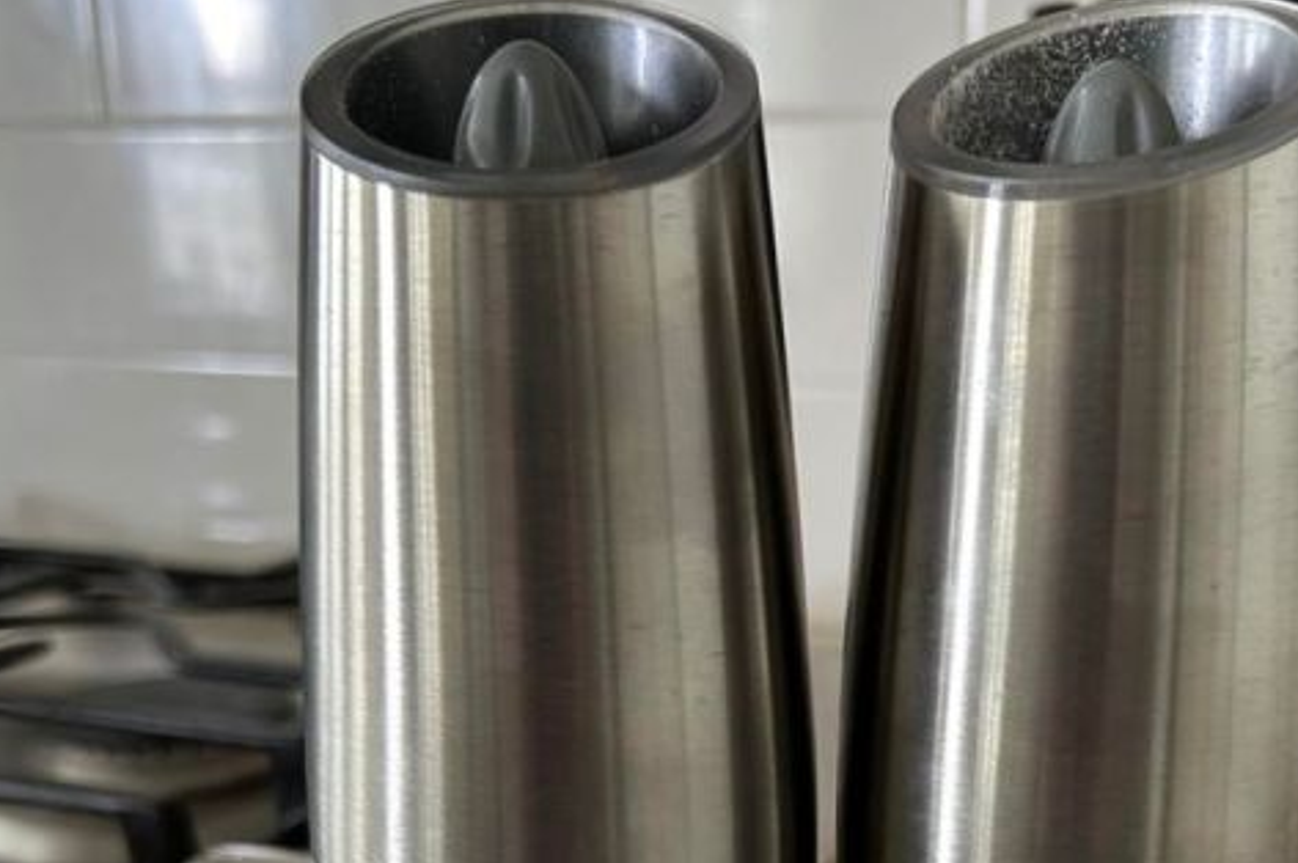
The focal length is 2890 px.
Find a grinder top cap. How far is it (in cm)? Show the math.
Pixel: (529, 94)
Edge pixels: (303, 100), (754, 89)
Apparent size = sqrt((754 - 303)^2 + (100 - 89)^2) = 451 px
Physical size: about 5.6 cm
Distance from the camera = focal length * physical size / apparent size = 2890 * 5.6 / 451 = 35.9 cm
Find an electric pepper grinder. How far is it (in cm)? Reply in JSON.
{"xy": [556, 787], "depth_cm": 35.4}
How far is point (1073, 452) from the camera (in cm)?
34.8
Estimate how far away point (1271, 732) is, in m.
0.364
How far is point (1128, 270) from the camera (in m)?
0.339
